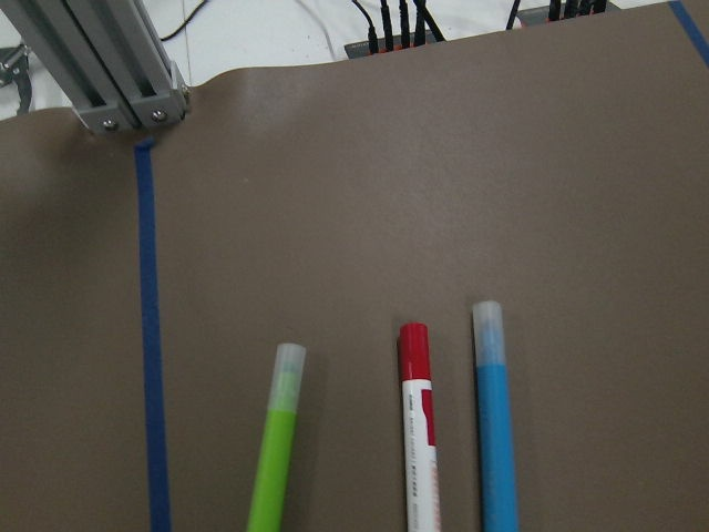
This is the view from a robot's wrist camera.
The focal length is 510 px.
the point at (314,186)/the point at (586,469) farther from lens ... the point at (314,186)
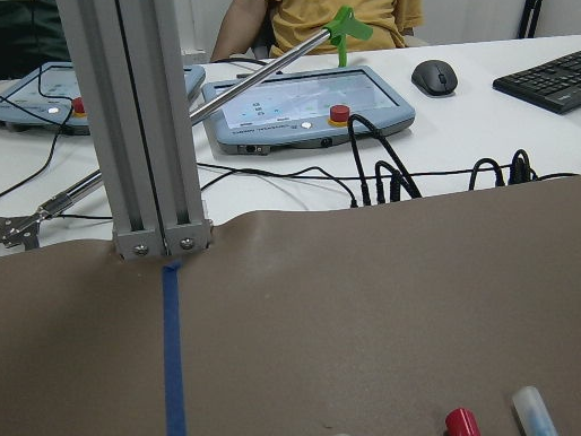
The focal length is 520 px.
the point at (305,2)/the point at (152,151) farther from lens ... the point at (305,2)
